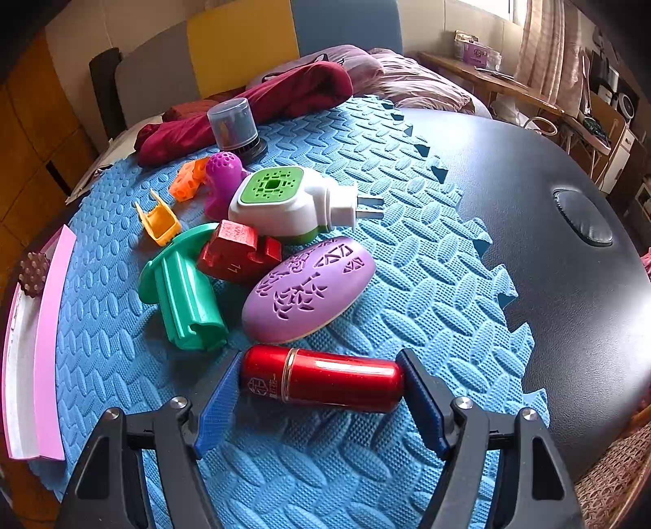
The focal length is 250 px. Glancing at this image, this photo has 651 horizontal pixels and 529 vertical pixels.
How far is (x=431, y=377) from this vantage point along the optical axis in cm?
8.7

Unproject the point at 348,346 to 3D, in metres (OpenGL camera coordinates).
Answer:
(0.015, -0.033, -0.129)

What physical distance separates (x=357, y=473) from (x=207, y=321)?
105 millimetres

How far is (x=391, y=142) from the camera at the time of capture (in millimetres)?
229

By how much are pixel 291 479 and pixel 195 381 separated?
0.250 feet

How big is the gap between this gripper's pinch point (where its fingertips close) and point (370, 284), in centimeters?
5.0

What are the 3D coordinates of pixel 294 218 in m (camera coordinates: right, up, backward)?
(-0.013, 0.035, -0.129)

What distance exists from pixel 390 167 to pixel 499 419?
0.695 feet

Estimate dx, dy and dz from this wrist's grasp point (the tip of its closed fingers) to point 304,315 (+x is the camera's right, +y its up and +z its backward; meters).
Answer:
(-0.008, 0.022, 0.018)

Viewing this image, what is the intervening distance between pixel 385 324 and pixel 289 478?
0.10 metres

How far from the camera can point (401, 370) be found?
0.10 m

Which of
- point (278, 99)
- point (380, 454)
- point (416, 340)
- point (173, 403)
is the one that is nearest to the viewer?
point (173, 403)

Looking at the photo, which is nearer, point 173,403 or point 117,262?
point 173,403

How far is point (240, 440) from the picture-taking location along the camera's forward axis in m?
0.11

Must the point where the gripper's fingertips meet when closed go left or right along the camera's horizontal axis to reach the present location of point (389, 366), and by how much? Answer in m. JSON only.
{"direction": "right", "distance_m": 0.029}

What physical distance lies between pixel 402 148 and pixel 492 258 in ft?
0.48

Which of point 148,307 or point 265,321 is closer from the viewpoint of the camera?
point 265,321

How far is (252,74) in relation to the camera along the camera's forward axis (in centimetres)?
60.8

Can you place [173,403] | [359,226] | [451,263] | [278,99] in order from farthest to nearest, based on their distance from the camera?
[278,99]
[359,226]
[451,263]
[173,403]

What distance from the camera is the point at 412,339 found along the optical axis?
0.414 feet

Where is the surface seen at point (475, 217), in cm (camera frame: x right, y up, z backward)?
(12.7, 5.4, -17.0)

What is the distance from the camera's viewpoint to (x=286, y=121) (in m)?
0.28

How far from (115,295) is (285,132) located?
9.93 inches

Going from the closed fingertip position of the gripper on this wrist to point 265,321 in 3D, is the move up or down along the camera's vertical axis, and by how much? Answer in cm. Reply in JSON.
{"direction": "up", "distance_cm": 2.0}

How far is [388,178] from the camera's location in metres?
0.20

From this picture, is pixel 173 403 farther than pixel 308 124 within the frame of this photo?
No

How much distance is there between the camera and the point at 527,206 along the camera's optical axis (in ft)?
0.58
